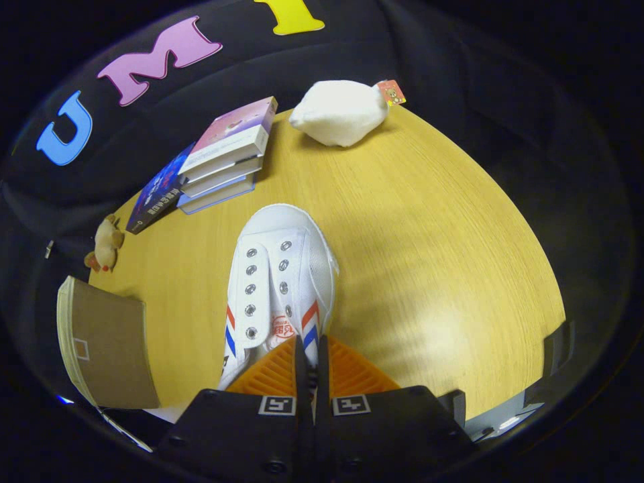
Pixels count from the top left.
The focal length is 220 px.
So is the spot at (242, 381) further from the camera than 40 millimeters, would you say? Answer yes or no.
yes
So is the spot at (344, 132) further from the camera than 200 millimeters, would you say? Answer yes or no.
yes
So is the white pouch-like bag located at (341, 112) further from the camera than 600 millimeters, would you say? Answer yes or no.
no
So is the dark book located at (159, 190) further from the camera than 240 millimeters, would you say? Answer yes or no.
yes
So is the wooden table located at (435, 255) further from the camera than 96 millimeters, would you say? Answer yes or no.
yes
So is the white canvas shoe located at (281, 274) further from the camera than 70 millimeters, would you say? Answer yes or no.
yes
